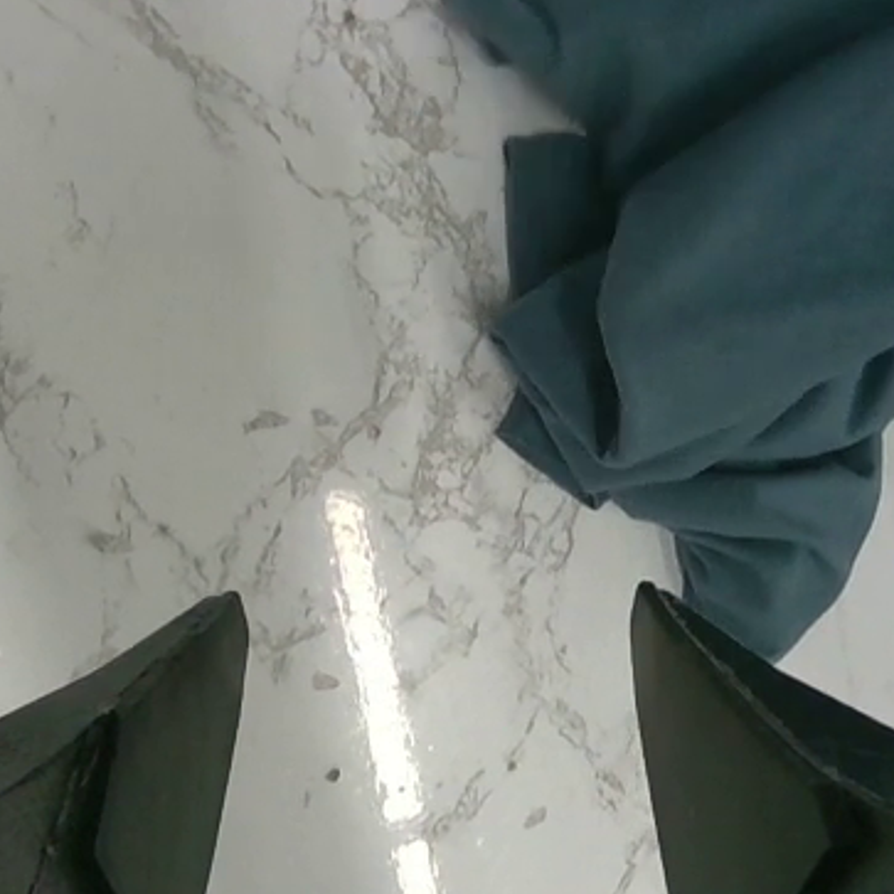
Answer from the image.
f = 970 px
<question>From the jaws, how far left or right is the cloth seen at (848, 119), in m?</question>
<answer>right: 0.123 meters</answer>
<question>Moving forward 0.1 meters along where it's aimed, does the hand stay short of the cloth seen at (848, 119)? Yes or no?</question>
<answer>yes</answer>
